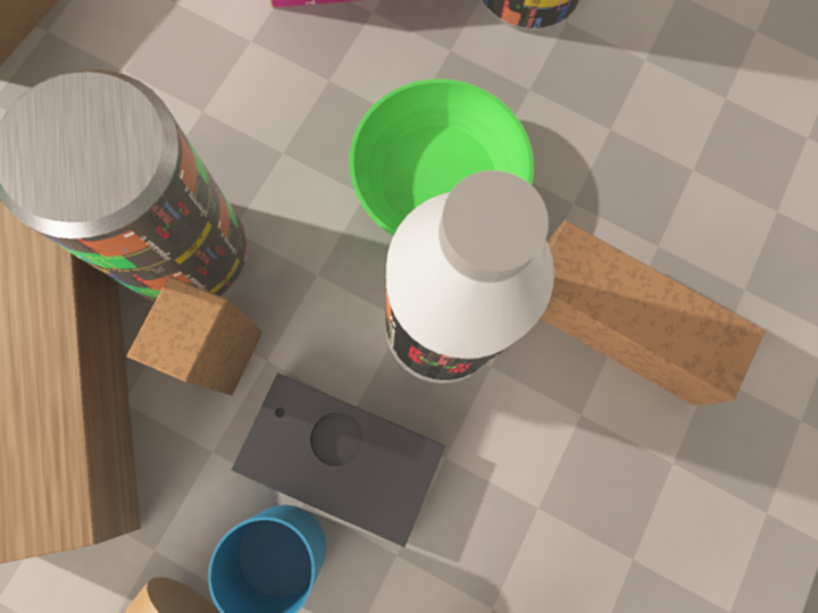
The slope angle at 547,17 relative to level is 90 degrees.
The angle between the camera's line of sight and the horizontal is 77 degrees.
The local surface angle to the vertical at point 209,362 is 0 degrees.
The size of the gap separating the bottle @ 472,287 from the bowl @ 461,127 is 0.2 inches.
